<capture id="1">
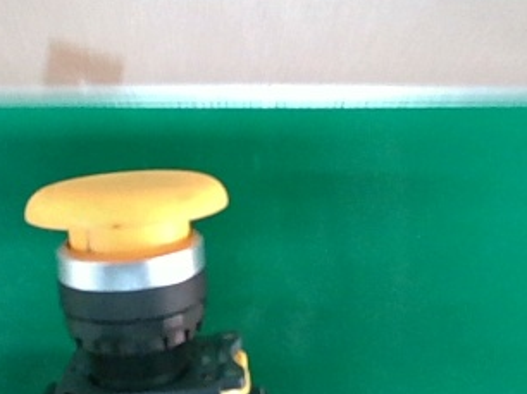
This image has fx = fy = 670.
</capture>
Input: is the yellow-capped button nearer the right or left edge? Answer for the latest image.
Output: left
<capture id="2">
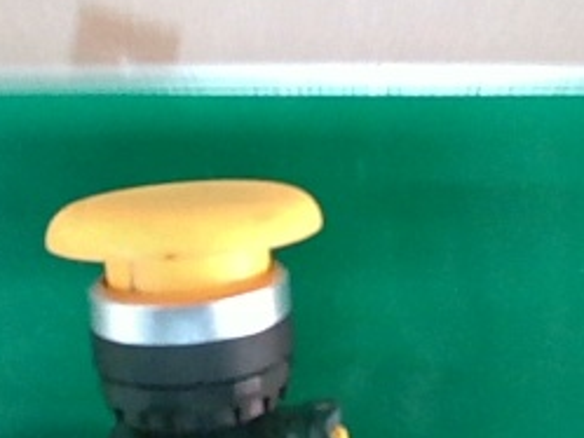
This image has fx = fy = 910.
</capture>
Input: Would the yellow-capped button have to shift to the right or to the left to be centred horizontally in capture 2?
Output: right
